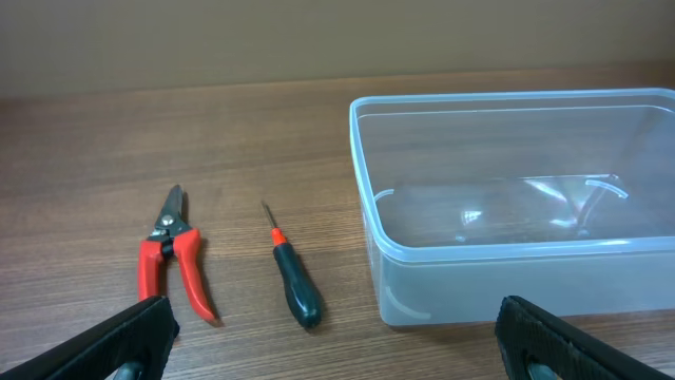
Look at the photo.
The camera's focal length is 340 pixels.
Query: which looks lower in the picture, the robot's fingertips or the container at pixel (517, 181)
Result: the robot's fingertips
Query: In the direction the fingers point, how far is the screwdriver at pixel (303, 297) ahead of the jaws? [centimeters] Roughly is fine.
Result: 12
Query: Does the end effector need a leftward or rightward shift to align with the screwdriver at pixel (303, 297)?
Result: left
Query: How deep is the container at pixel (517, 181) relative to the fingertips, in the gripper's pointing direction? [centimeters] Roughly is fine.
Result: 27
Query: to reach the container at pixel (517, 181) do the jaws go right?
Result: yes
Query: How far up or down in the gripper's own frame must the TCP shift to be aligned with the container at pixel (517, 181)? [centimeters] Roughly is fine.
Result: down by 8
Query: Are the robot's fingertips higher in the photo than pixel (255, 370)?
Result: yes
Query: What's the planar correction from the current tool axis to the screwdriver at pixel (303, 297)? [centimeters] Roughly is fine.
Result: left by 2 / down by 11
